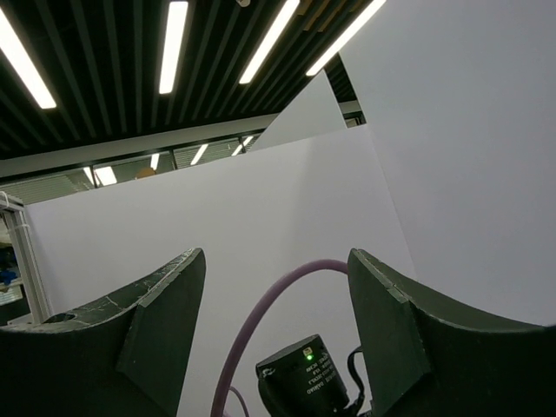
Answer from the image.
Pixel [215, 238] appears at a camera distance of 89.1 centimeters.
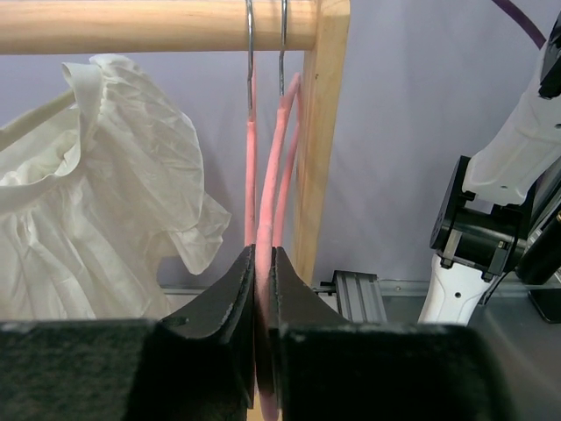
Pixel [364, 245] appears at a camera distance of 70.3 centimeters.
